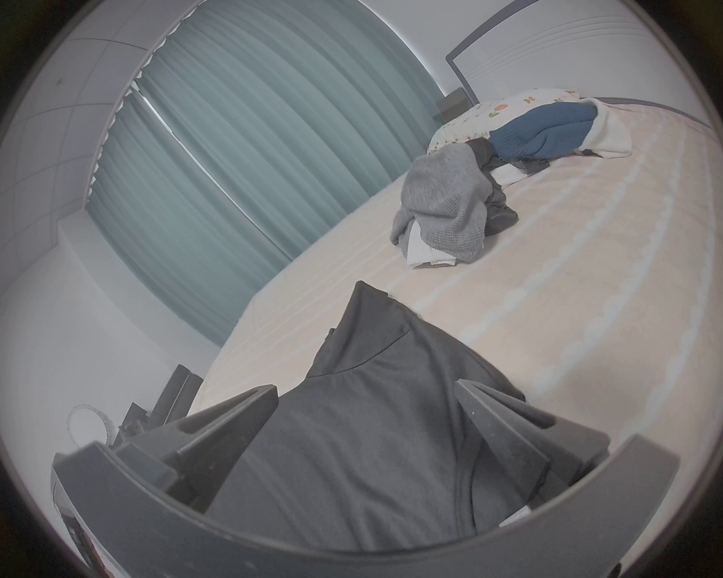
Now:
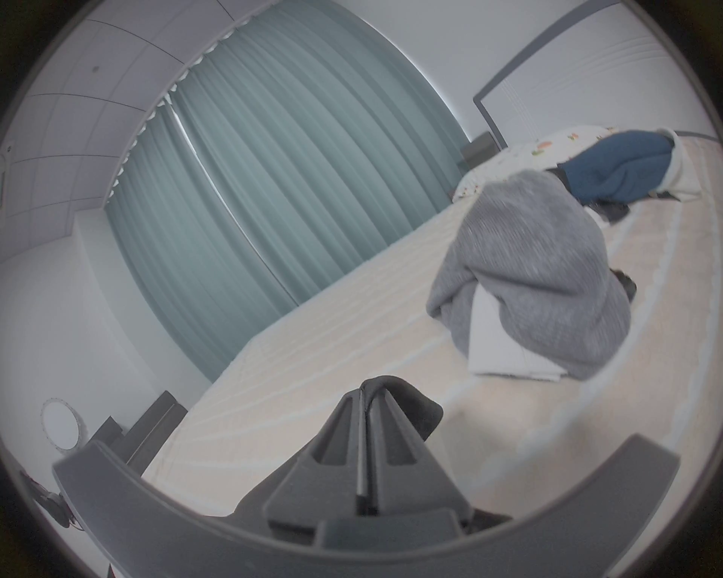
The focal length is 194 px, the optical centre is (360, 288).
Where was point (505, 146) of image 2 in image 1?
[477, 101]
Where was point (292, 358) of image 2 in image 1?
[298, 295]
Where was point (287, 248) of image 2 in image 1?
[276, 210]
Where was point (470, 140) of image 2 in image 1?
[445, 94]
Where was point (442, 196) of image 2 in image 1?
[418, 149]
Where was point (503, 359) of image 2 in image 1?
[422, 255]
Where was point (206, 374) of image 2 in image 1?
[214, 341]
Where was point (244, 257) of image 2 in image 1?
[236, 224]
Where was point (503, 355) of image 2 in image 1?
[422, 253]
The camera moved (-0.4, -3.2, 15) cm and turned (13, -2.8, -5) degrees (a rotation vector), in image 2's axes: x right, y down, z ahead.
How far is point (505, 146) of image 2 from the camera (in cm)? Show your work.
Match in image 1: (477, 101)
Lens distortion: too large to triangulate
Depth by eye ≈ 79.3 cm
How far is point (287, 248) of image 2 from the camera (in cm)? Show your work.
Match in image 1: (276, 210)
Lens distortion: too large to triangulate
Depth by eye ≈ 130.1 cm
